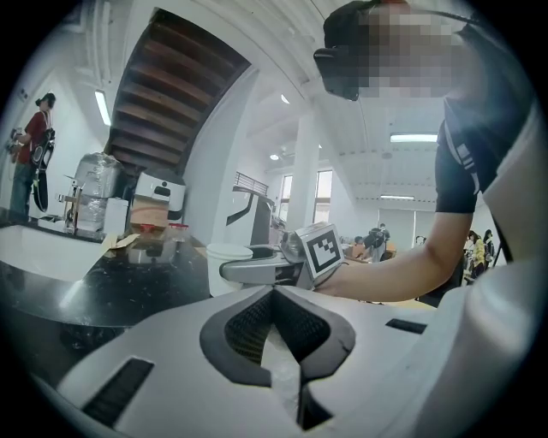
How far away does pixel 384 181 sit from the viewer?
3.30 metres

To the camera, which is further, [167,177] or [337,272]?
[167,177]

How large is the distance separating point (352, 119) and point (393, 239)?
17.860 feet

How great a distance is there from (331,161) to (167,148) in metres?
3.13

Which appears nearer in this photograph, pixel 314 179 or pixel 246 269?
pixel 246 269

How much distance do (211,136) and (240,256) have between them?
1664 mm

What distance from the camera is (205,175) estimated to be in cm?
112.3

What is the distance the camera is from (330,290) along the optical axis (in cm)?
20.6

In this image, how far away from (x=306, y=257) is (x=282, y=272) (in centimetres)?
4.3

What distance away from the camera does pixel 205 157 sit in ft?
4.11

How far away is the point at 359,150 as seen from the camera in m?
2.35

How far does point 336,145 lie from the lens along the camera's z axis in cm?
237.3

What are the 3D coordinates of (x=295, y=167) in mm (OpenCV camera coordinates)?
(246, -680, 1531)

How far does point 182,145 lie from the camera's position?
1.54 m

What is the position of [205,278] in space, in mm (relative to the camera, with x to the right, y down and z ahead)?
(-149, 120, 239)

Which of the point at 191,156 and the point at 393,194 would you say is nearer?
the point at 191,156

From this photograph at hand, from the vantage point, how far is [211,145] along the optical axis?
46.42 inches

